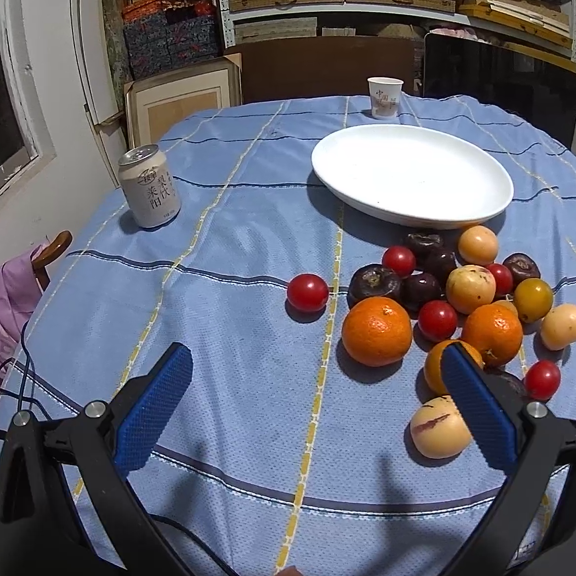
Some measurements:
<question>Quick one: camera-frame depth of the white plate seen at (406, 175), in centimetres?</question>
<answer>37.7 cm.</answer>
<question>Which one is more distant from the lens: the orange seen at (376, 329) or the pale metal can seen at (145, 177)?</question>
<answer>The pale metal can.</answer>
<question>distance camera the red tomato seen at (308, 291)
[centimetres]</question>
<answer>22.4 cm.</answer>
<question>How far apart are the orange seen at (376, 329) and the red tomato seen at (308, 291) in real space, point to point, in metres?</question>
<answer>0.065 m.</answer>
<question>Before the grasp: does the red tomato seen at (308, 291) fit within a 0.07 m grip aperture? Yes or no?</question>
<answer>Yes.</answer>
